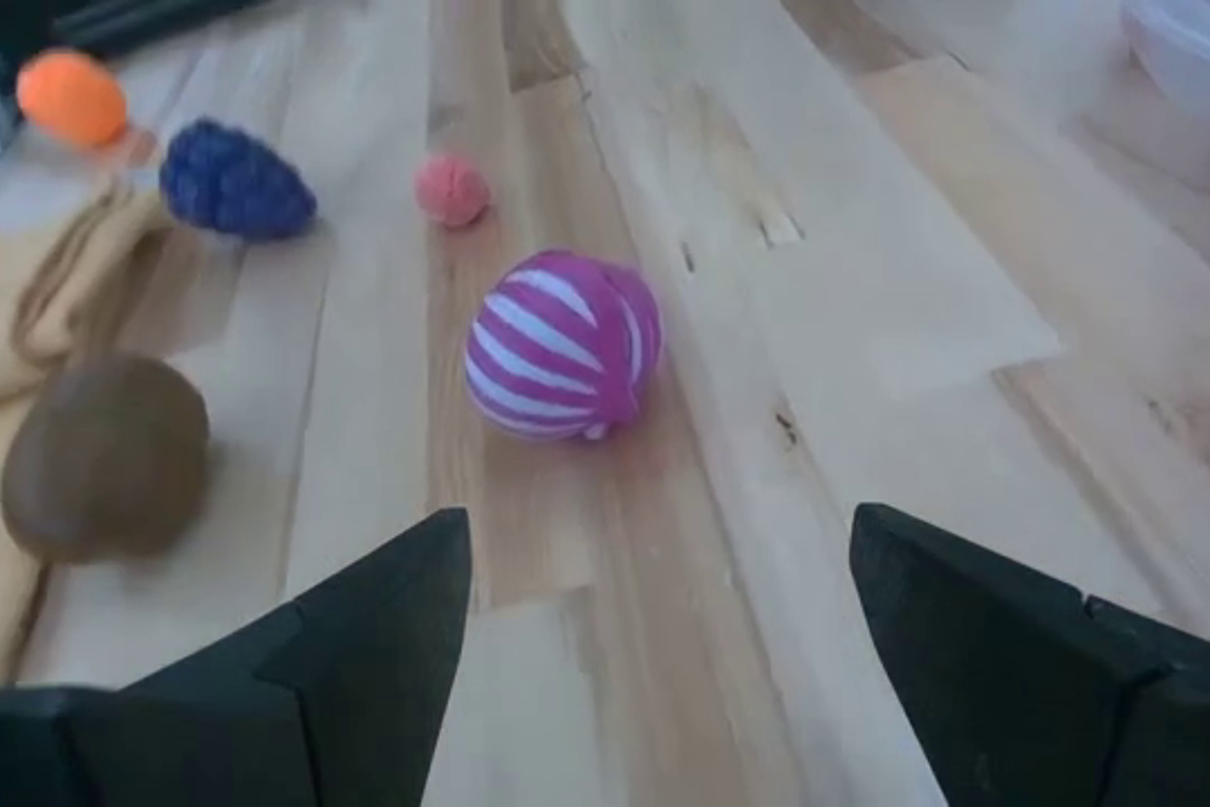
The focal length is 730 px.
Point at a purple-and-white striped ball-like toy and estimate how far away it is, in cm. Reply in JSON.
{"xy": [561, 344], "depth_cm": 17.5}
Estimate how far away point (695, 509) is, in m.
0.184
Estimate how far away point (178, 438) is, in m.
0.217
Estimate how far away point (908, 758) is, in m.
0.138
